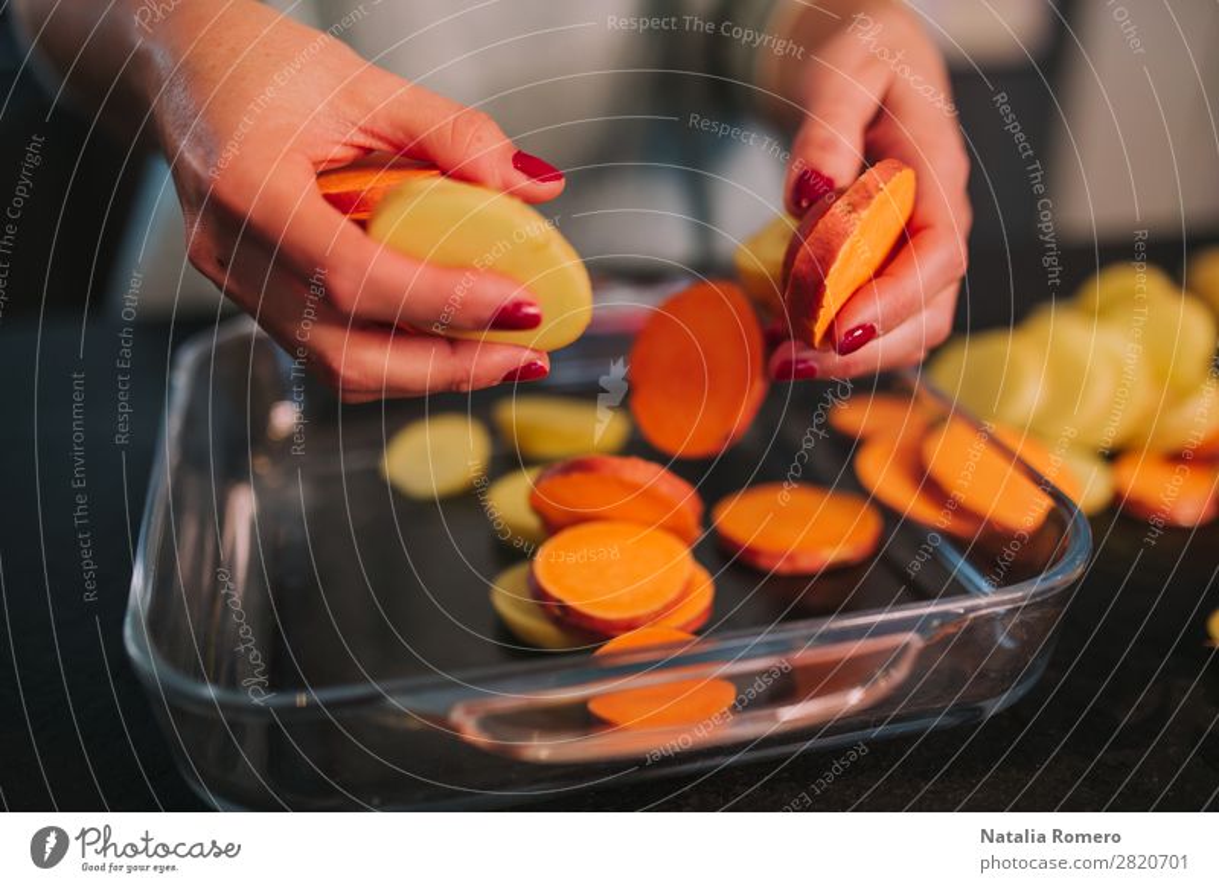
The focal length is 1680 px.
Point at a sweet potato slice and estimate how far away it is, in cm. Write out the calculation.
Location: (846, 246)
Endpoints: (793, 326), (904, 163)
Size in the image = √((904 - 793)² + (326 - 163)²) = 197 px
True size ≈ 6.0 cm
Depth = focal length · true size / size in the image = 1680 · 6.0 / 197 = 51.2 cm
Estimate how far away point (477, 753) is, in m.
0.50
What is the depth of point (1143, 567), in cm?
61.7
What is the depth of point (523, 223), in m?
0.48
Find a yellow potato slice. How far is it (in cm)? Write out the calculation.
Location: (489, 249)
Endpoints: (390, 191), (591, 316)
Size in the image = √((591 - 390)² + (316 - 191)²) = 237 px
True size ≈ 6.8 cm
Depth = focal length · true size / size in the image = 1680 · 6.8 / 237 = 48.2 cm
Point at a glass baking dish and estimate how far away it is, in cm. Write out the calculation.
Location: (422, 654)
Endpoints: (133, 585), (1047, 631)
Size in the image = √((1047 - 133)² + (631 - 585)²) = 915 px
True size ≈ 30.9 cm
Depth = focal length · true size / size in the image = 1680 · 30.9 / 915 = 56.7 cm
